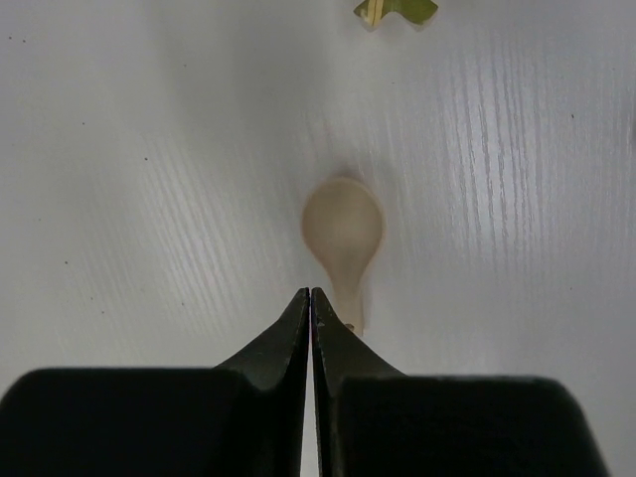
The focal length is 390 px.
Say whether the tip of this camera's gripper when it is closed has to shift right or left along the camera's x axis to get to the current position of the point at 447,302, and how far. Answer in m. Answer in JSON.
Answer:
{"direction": "right", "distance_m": 0.061}

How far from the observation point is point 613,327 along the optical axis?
16.2cm

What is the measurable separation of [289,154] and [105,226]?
0.097 metres

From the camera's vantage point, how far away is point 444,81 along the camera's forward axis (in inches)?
5.64

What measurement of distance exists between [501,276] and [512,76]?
0.079m

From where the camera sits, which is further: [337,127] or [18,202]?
[18,202]

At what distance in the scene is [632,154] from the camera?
0.141 metres

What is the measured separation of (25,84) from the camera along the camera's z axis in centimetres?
16.8

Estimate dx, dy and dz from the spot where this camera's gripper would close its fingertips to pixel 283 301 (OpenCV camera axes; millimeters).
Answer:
(-12, 8, 33)

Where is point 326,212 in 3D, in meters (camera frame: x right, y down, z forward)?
(0.004, -0.012, 0.162)

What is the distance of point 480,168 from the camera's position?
0.495 feet

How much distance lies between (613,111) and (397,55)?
8.0cm

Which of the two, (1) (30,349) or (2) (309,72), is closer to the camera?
(2) (309,72)

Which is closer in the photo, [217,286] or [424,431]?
[424,431]

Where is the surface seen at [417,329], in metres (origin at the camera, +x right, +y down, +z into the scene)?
(0.045, 0.040, 0.176)

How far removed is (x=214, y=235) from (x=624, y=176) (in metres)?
0.167

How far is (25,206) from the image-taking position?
188 mm

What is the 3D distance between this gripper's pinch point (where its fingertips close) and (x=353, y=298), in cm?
3.2

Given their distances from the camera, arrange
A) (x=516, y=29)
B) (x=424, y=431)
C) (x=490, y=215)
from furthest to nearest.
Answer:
(x=490, y=215)
(x=516, y=29)
(x=424, y=431)

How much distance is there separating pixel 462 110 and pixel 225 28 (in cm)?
9.6

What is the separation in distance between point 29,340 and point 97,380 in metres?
0.234

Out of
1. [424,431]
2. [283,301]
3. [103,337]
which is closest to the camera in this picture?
[424,431]

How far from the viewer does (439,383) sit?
0.112ft

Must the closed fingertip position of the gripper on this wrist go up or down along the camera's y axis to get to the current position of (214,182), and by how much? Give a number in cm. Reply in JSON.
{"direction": "up", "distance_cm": 4.6}

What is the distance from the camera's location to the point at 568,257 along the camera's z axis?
156 millimetres

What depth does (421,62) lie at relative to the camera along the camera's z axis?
142 mm

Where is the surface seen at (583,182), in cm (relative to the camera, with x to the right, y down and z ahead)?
(10.1, -2.3, 14.7)
